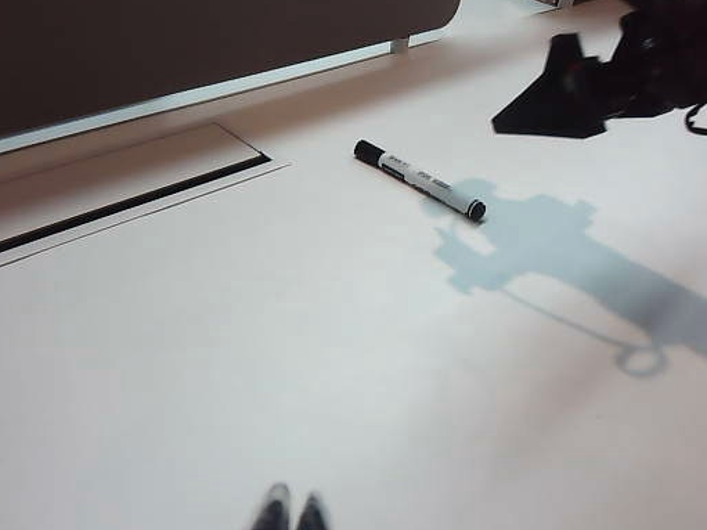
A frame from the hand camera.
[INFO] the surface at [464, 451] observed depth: 337 mm
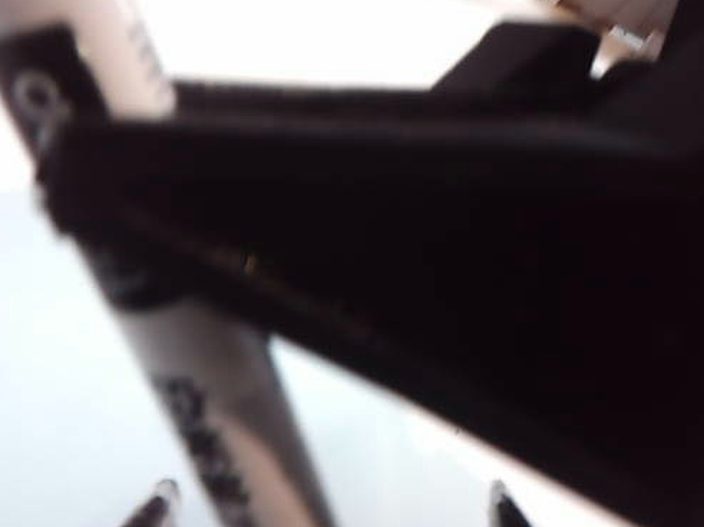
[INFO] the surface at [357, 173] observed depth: 65 mm
